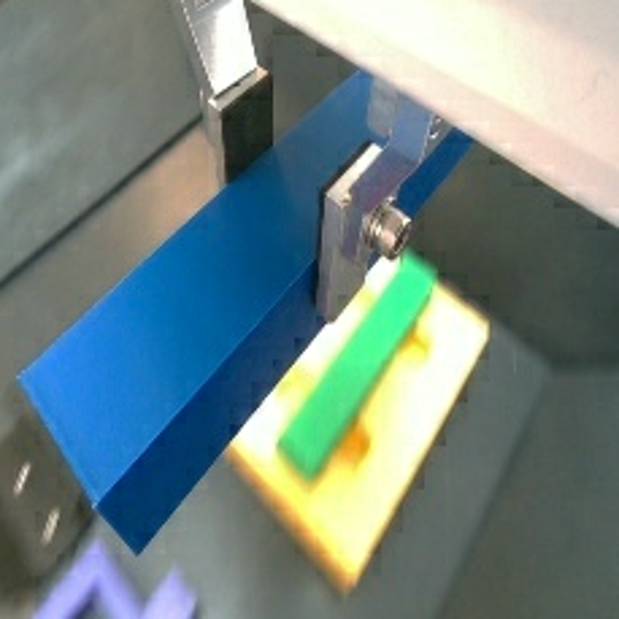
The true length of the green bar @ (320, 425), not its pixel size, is 20 cm.
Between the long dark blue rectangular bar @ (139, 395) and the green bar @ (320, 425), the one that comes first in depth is the long dark blue rectangular bar.
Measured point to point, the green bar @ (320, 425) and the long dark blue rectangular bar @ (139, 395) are 26 cm apart.
